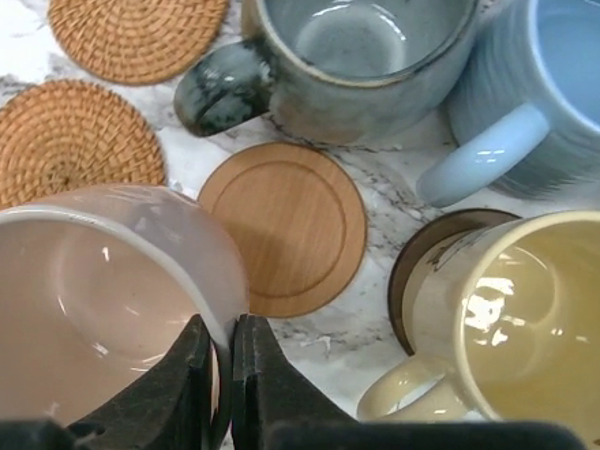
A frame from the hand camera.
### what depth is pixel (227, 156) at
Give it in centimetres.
around 28.5cm

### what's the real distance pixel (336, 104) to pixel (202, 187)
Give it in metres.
around 0.102m

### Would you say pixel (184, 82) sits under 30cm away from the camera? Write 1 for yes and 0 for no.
1

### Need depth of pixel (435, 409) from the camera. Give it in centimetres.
around 18.7cm

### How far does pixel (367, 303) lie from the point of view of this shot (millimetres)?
around 279mm

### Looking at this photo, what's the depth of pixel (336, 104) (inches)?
around 8.0in

